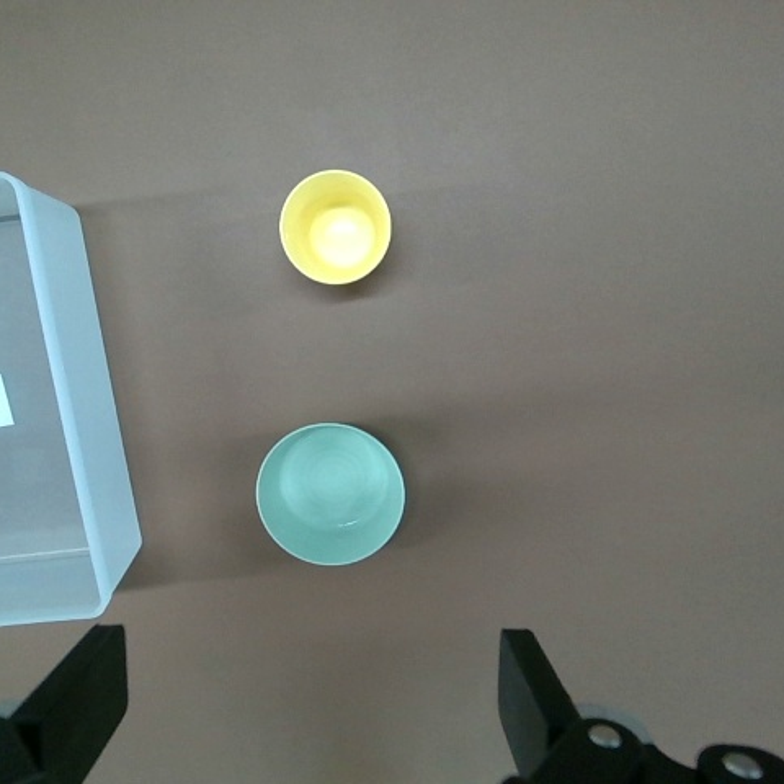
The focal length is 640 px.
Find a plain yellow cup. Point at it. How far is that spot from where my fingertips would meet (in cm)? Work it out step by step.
Where the fingertips would meet: at (316, 638), depth ~ 16.4 cm
Plain yellow cup: at (335, 221), depth ~ 50.8 cm
Forward = object depth - fingertip depth = 50.8 - 16.4 = 34.4 cm
Right of the fingertips ~ -0.6 cm
Down from the fingertips ~ -20.5 cm
Straight-line distance = sqrt(forward**2 + right**2 + down**2) = sqrt(34.4**2 + (-0.6)**2 + (-20.5)**2) = 40.0 cm
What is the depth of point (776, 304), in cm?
51.5
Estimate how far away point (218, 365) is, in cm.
53.6
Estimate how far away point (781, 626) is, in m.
0.568
